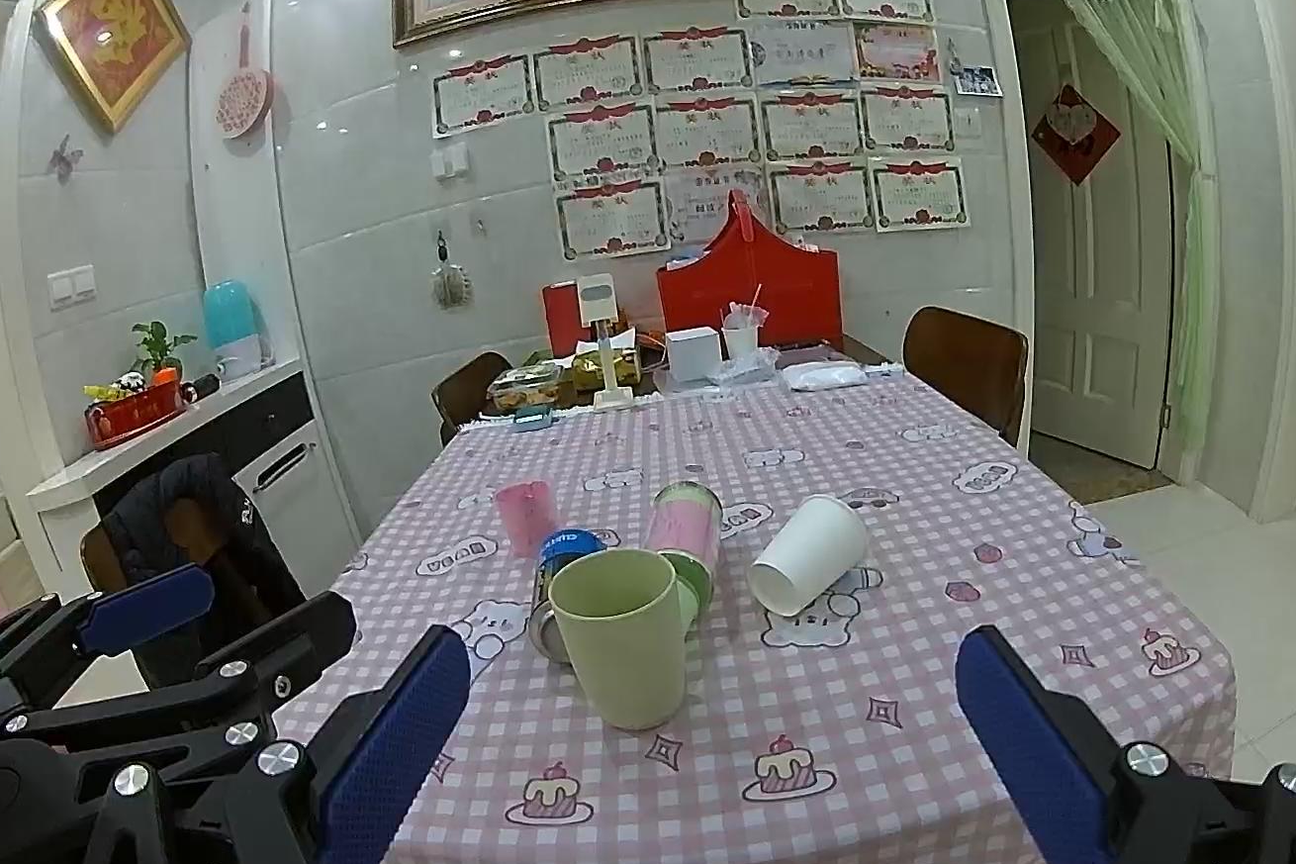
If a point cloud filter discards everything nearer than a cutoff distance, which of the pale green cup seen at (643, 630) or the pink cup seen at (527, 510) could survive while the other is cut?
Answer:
the pink cup
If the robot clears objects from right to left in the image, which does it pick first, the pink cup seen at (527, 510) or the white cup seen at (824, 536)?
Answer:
the white cup
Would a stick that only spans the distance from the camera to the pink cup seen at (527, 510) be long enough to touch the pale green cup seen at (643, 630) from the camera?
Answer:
yes
